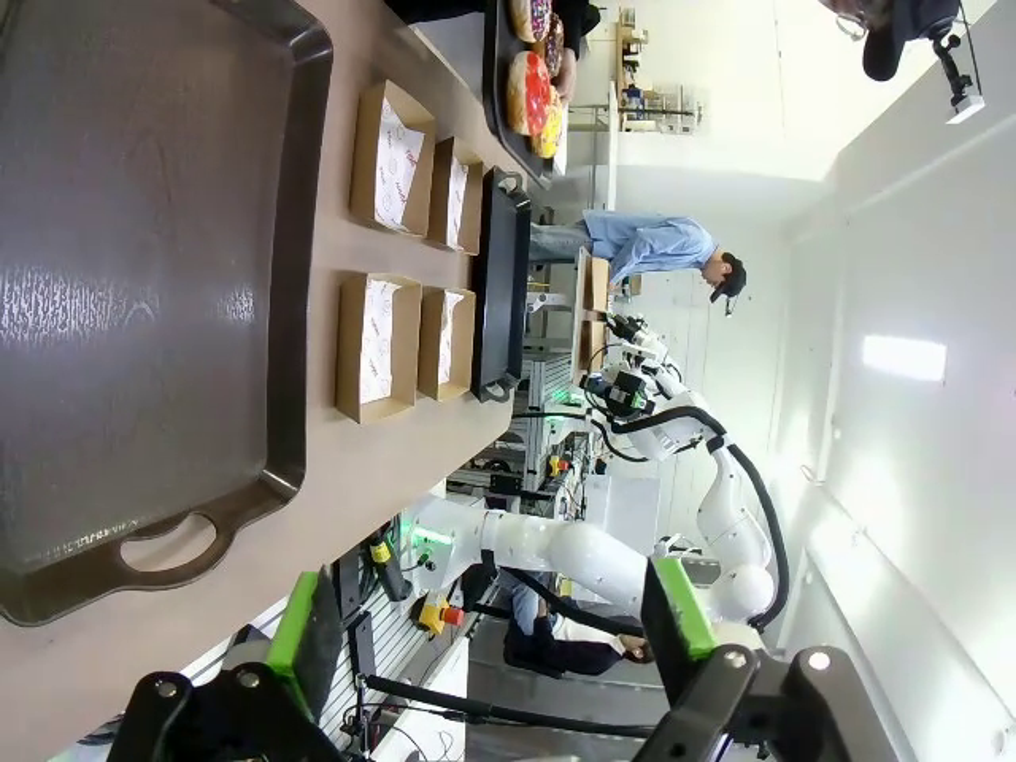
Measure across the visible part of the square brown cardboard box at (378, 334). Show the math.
Physical span ≈ 15.7 cm
Edge pixels: (374, 420), (382, 273)
Apparent span = √((382 − 374)² + (420 − 273)²) = 147 px
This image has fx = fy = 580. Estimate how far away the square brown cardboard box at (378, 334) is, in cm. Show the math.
Depth = focal length × physical span ÷ apparent span = 580 × 15.7 ÷ 147 = 61.9 cm
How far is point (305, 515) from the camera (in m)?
0.499
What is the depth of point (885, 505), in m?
2.736
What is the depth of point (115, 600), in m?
0.281
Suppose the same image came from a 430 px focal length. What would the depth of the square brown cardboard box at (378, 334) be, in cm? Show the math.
Depth = focal length × physical span ÷ apparent span = 430 × 15.7 ÷ 147 = 45.9 cm
